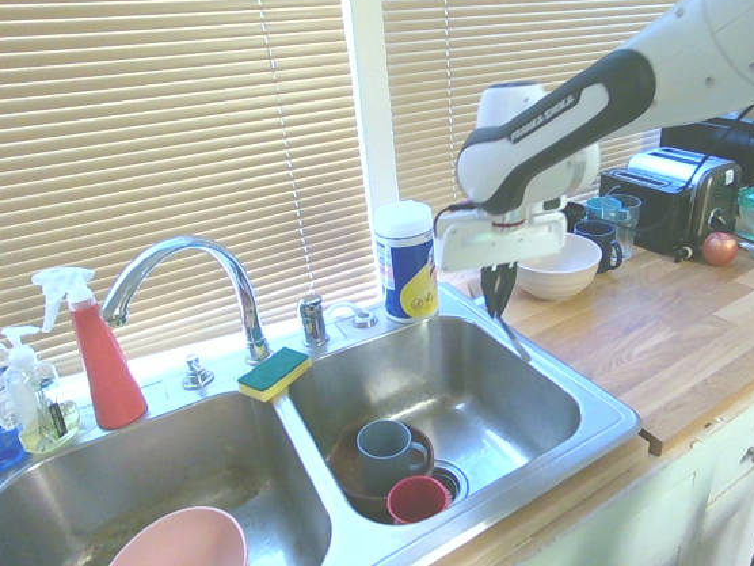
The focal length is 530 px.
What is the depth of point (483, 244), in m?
0.75
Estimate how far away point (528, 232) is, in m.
0.77
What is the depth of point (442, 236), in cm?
72.6
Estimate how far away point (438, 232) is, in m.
0.73
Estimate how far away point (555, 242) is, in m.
0.79
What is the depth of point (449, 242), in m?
0.73
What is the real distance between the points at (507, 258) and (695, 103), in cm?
37.8
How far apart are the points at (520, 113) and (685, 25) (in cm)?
24.9
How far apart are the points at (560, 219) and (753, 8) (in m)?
0.42
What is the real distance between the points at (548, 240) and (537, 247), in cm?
1.9
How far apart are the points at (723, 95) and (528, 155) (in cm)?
17.4
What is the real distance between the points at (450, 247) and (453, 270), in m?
0.04
